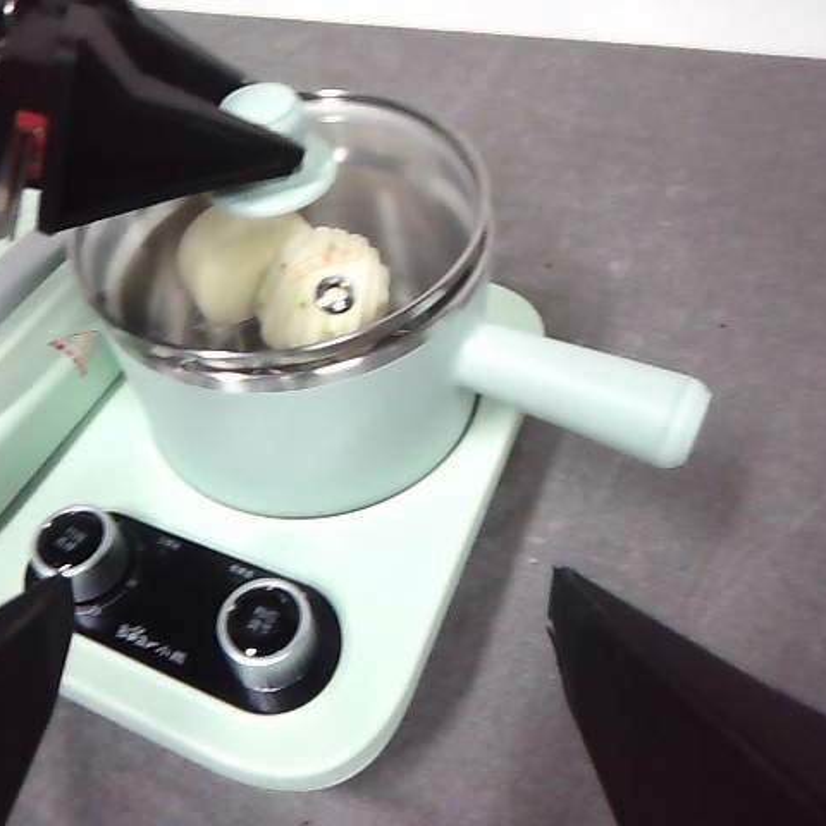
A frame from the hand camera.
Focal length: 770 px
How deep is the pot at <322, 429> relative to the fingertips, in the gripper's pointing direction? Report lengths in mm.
approx. 152mm
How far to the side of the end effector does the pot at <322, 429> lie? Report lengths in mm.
5mm to the right
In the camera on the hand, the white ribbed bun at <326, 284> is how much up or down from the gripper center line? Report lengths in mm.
8mm up
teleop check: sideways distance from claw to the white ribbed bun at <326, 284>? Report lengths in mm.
6mm to the right
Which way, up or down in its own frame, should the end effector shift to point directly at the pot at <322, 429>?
down
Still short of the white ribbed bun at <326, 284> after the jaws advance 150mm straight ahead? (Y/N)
Y
